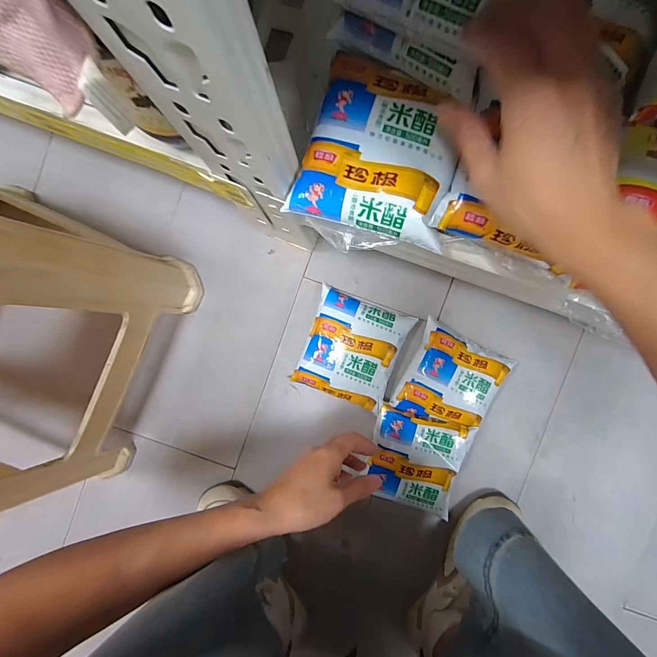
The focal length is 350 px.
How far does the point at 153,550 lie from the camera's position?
0.271 meters

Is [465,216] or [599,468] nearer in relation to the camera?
[465,216]

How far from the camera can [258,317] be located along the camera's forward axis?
1.706 feet

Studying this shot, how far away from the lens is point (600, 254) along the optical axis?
0.608ft

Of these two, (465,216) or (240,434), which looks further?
(240,434)

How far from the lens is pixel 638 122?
263 mm

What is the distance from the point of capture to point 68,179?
0.565 m

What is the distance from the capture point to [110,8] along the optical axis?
0.550 feet

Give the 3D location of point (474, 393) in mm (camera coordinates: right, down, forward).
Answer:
(199, 90, 457)

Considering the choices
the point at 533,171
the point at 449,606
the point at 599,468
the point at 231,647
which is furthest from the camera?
the point at 599,468

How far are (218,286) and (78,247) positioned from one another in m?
0.207

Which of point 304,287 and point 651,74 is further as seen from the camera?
point 304,287

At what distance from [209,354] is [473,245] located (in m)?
0.388

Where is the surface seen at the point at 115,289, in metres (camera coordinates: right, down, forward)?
(-0.219, -0.038, 0.385)

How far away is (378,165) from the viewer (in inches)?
11.51

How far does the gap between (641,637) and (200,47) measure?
0.816m

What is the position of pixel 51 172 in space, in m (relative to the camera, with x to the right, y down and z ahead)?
(-0.396, -0.222, 0.551)

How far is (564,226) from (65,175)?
0.657 meters

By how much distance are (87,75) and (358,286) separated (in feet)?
1.148

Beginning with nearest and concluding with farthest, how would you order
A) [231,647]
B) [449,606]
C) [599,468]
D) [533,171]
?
[533,171] → [231,647] → [449,606] → [599,468]

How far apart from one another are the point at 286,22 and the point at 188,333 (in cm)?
38.1

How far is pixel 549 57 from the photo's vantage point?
0.605ft

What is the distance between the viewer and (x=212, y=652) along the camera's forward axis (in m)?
0.246
